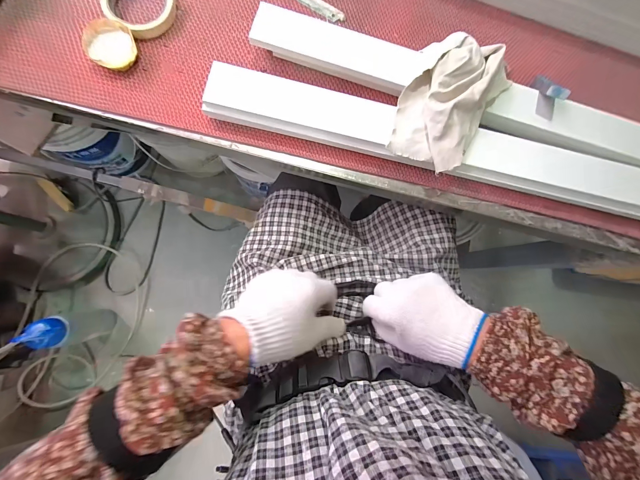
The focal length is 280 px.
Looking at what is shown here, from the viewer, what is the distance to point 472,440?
222 mm

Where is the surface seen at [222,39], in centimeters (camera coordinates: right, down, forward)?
(-14.5, -29.8, 41.3)

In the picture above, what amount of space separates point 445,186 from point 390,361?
0.852 ft

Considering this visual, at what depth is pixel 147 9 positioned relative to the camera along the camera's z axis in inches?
15.87

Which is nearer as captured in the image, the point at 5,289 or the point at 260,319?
the point at 260,319

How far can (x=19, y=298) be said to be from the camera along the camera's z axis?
36.88 inches

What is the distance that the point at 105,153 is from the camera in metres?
0.900

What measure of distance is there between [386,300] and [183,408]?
0.221 meters

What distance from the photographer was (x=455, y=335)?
11.15 inches

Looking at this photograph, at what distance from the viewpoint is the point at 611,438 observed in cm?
23.4

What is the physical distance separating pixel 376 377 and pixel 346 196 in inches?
30.45

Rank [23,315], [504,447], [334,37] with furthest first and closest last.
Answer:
[23,315], [334,37], [504,447]

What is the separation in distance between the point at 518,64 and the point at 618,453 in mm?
556

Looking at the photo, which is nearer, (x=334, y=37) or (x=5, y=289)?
(x=334, y=37)

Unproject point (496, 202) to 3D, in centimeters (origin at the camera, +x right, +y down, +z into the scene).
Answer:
(26.3, -5.6, 41.5)

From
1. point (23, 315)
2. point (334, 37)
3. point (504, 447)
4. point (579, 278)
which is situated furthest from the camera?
point (579, 278)

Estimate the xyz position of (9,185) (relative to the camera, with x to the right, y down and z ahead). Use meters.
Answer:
(-1.149, -0.200, 1.029)

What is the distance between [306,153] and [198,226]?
807mm

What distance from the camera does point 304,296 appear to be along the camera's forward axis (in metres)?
0.286

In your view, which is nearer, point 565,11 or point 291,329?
point 291,329

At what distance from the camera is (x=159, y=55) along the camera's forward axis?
0.395 m

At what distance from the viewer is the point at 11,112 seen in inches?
26.20

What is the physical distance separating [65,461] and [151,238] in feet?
3.181
